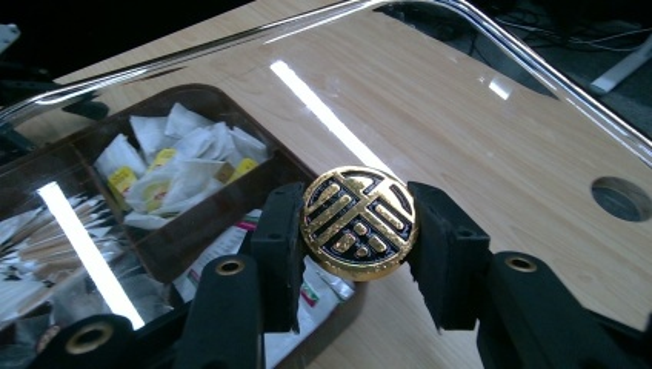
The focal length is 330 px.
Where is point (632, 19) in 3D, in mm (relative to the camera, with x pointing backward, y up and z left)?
(-1603, 801, -1483)

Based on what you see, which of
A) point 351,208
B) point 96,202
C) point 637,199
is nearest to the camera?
point 351,208

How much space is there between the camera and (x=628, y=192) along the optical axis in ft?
1.01

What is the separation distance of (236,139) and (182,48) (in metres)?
0.26

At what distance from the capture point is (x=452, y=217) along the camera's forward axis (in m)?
0.08

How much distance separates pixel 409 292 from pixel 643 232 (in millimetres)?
210

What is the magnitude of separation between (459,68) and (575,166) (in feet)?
0.59

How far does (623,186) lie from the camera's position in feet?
1.02

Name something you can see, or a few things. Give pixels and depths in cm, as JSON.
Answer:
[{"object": "round black knob", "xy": [357, 223], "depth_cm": 8.8}]

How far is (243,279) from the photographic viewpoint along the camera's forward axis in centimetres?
6.3

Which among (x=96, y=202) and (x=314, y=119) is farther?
(x=314, y=119)

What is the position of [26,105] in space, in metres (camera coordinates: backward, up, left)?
(-0.314, 0.076, 0.282)

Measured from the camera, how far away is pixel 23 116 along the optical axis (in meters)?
0.31

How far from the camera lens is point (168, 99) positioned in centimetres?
31.0

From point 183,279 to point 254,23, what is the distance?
15.59 inches

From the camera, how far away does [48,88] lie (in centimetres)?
33.0

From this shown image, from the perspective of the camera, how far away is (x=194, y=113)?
32.5cm

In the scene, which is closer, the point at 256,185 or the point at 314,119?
the point at 256,185
